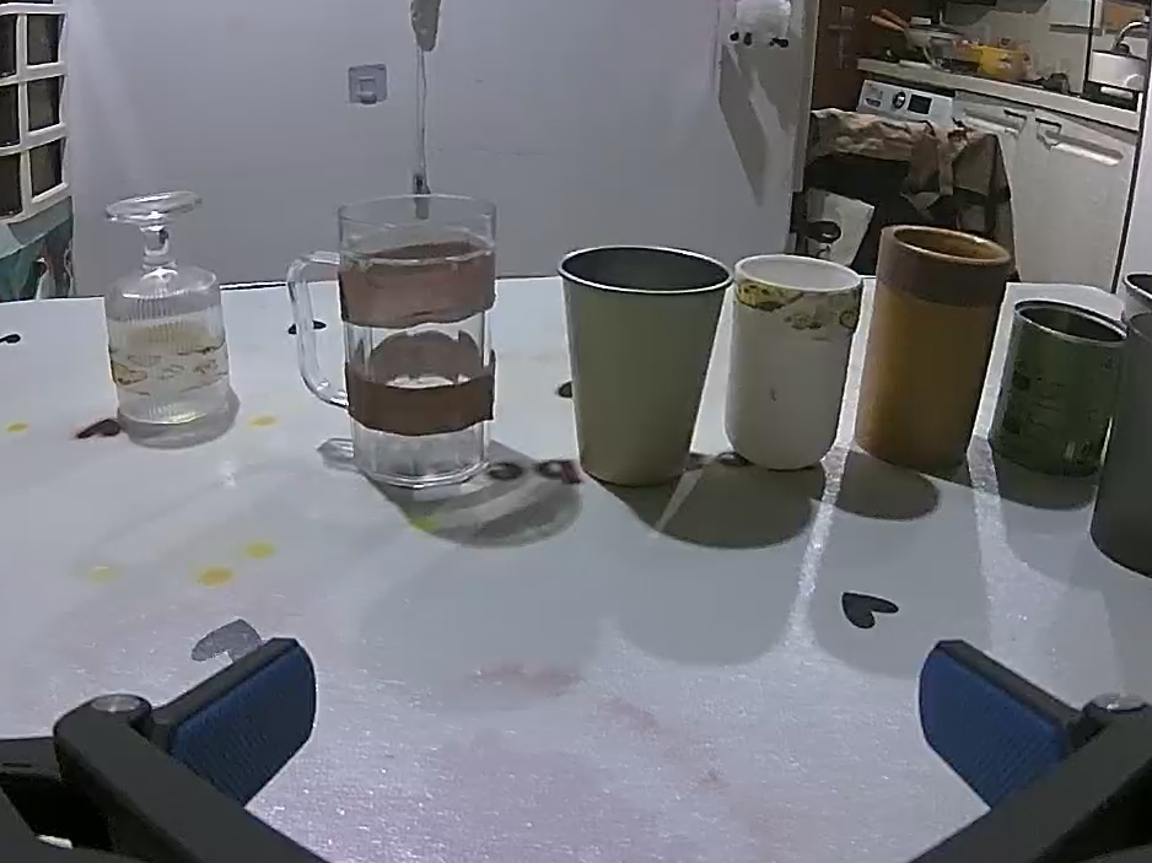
Splitting the image down the middle and listing items per half, on which half's list, left or right, does the green tin at <1062, 387> not appear?

left

Which way does the green tin at <1062, 387> travel if it's shoved outward, away from the photo's middle, right or left?

right

